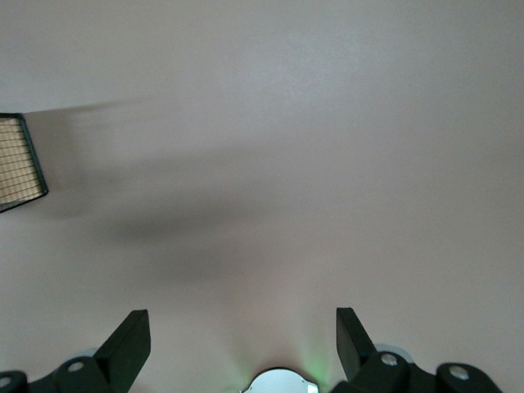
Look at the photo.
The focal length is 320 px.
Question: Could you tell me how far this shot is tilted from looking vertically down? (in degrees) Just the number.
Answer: 15

